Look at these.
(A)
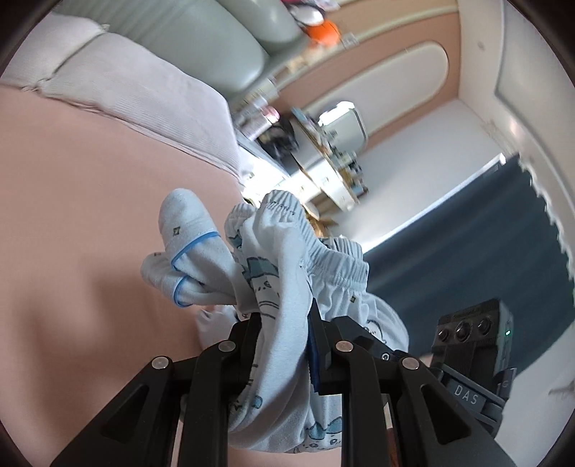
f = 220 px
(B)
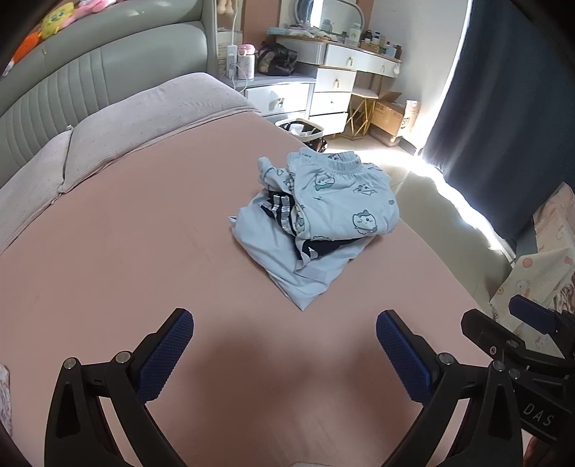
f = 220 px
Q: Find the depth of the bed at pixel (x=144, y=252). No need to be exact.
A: 13 in.
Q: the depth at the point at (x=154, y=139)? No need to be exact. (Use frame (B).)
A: 21 in.
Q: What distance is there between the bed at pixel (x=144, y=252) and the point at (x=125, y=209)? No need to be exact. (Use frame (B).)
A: 6 in.
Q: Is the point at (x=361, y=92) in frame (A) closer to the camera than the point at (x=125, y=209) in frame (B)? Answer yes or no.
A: No.
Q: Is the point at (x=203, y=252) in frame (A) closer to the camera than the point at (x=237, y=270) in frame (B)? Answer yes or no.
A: Yes.
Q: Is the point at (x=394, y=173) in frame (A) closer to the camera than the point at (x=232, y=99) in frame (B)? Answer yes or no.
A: No.
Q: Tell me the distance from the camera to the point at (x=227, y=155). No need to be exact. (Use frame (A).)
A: 25 in.
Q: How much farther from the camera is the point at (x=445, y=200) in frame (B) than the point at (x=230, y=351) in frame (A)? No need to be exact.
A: 47 in.
